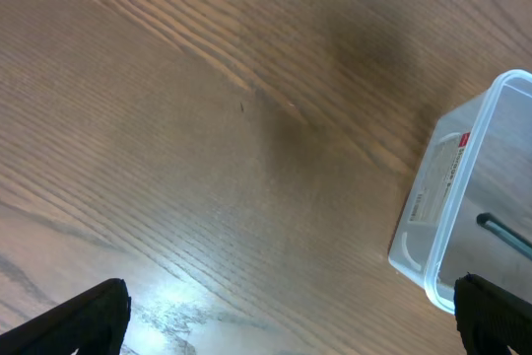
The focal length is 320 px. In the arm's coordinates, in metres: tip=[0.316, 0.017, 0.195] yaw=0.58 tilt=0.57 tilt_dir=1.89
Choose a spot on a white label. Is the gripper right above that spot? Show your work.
White label: at (431, 197)
Spot straight below the gripper: (264, 233)
Offset right in the picture ≈ 0.128 m
Offset up in the picture ≈ 0.035 m
Picture right, in the arm's axes = (cos(yaw), sin(yaw)) = (cos(0.58), sin(0.58)) = (0.836, 0.548)
Picture up, in the arm's axes = (-sin(yaw), cos(yaw)) = (-0.548, 0.836)
Move = offset right * picture right + offset up * picture up = 0.128 * (0.836, 0.548) + 0.035 * (-0.548, 0.836) = (0.088, 0.099) m
Target = tip + move = (0.316, 0.017) + (0.088, 0.099) = (0.404, 0.116) m
Length of the move = sqrt(0.088^2 + 0.099^2) = 0.132 m
Lined up (within 0.02 m)? 0.132 >= 0.02, so no
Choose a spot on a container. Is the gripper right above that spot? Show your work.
Container: at (518, 164)
Spot straight below the gripper: (264, 233)
Offset right in the picture ≈ 0.270 m
Offset up in the picture ≈ 0.075 m
Picture right, in the arm's axes = (cos(yaw), sin(yaw)) = (cos(0.58), sin(0.58)) = (0.836, 0.548)
Picture up, in the arm's axes = (-sin(yaw), cos(yaw)) = (-0.548, 0.836)
Move = offset right * picture right + offset up * picture up = 0.270 * (0.836, 0.548) + 0.075 * (-0.548, 0.836) = (0.185, 0.211) m
Target = tip + move = (0.316, 0.017) + (0.185, 0.211) = (0.501, 0.228) m
Length of the move = sqrt(0.185^2 + 0.211^2) = 0.281 m
Lined up (within 0.02 m)? 0.281 >= 0.02, so no
